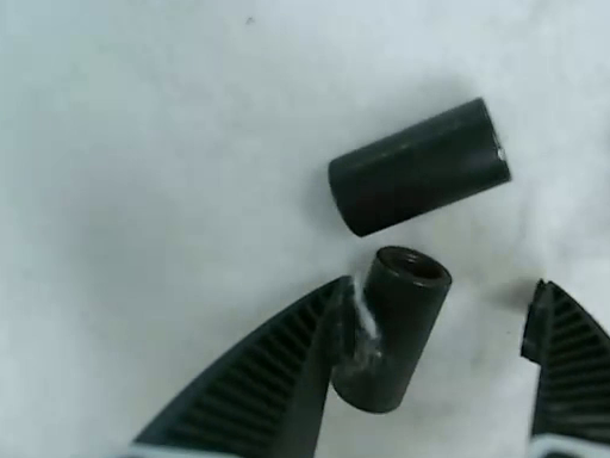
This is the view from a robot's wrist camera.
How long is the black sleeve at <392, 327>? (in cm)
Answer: About 4.2 cm.
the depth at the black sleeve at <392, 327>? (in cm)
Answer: About 12.7 cm.
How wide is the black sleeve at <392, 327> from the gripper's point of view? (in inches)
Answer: About 0.7 in.
